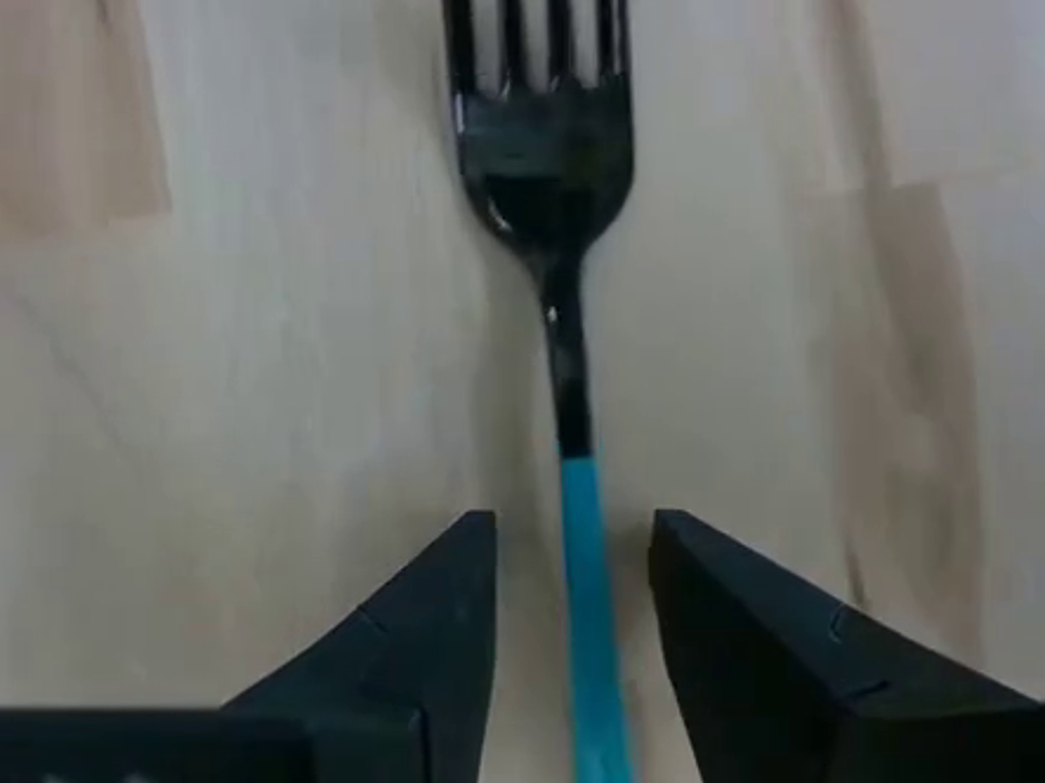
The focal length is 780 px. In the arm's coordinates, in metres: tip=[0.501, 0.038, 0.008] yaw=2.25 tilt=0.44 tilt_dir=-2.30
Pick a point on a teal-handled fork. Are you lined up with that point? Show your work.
Teal-handled fork: pixel (560, 307)
Where the gripper would land: (593, 555)
Error right in the picture ≈ -0.005 m
Error up in the picture ≈ 0.036 m
Picture right, in the arm's axes = (cos(yaw), sin(yaw)) = (cos(2.25), sin(2.25)) = (-0.628, 0.778)
Picture up, in the arm's axes = (-sin(yaw), cos(yaw)) = (-0.778, -0.628)
Move = error right × picture right + error up × picture up = -0.005 × (-0.628, 0.778) + 0.036 × (-0.778, -0.628) = (-0.025, -0.026) m
New position = tip + move = (0.501, 0.038) + (-0.025, -0.026) = (0.476, 0.012) m
Distance to move = √((-0.025)² + (-0.026)²) = 0.036 m
Lined up (within 0.02 m)? 0.036 ≥ 0.02, so no
